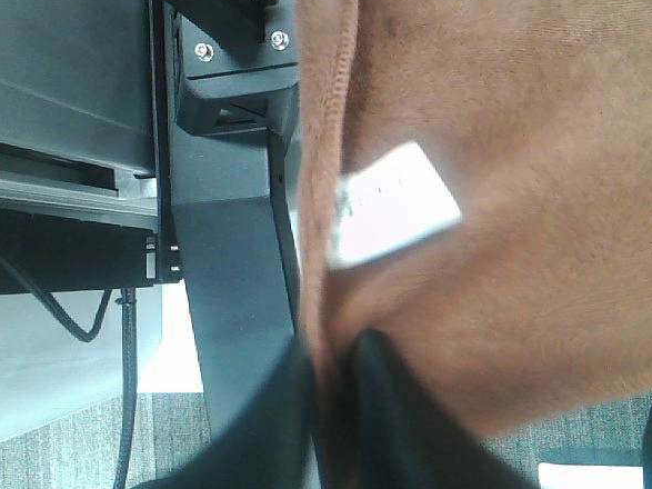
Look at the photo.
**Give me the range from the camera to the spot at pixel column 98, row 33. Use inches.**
12.6 inches.

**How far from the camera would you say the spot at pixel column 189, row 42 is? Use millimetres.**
281 millimetres.

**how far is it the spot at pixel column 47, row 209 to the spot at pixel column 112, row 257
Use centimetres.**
4.9 centimetres.

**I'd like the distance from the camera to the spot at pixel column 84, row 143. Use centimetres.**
31.1 centimetres.

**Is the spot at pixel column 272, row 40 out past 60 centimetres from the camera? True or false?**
False.

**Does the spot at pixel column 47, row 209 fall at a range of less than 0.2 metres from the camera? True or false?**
False.

